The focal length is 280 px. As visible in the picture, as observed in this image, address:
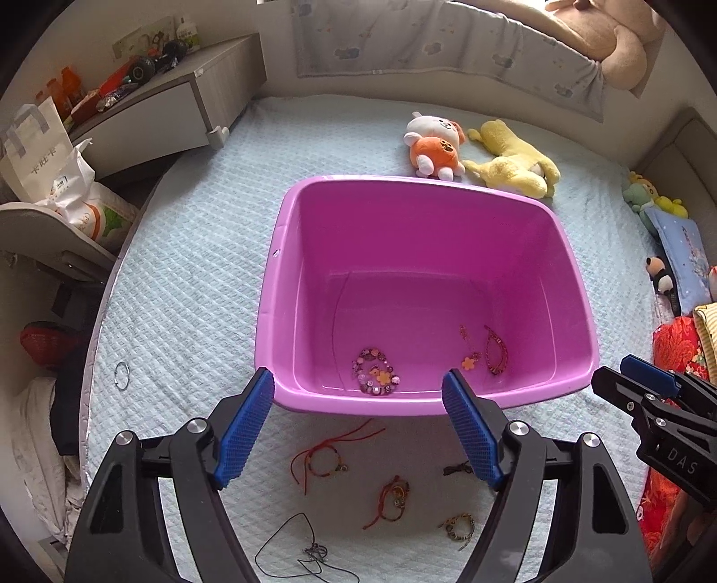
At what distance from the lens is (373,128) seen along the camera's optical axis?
64.5 cm

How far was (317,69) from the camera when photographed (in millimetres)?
661

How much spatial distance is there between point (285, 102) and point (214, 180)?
1.296 ft

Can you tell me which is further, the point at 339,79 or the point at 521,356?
the point at 339,79

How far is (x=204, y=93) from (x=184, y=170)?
0.234m

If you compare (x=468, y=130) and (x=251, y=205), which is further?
(x=468, y=130)

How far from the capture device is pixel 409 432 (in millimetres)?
359

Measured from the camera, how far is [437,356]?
1.332ft

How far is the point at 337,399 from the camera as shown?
20.3 cm

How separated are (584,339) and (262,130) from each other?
0.853 metres

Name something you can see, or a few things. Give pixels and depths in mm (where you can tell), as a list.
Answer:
- small flower charm (469,362): 399 mm
- bed (188,251): 467 mm
- beaded bracelet (375,372)
- braided red bracelet (496,354)
- thin black necklace (309,550)
- purple tub (287,251): 272 mm

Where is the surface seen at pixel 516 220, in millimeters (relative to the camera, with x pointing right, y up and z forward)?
(223, 112, 330)

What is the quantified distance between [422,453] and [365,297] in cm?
25.8

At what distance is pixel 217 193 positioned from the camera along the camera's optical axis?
20.98 inches

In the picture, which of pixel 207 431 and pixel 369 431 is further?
pixel 369 431

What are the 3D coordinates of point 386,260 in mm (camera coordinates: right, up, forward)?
(45, 64, 434)

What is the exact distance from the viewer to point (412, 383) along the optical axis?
388 millimetres

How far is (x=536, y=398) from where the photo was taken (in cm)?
20.3
